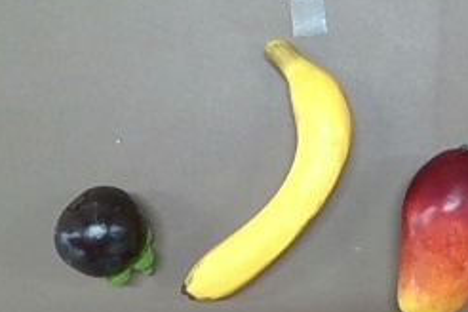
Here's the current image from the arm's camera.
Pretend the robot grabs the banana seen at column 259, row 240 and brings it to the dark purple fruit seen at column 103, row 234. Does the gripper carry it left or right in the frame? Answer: Left
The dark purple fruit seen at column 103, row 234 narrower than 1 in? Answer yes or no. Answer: No
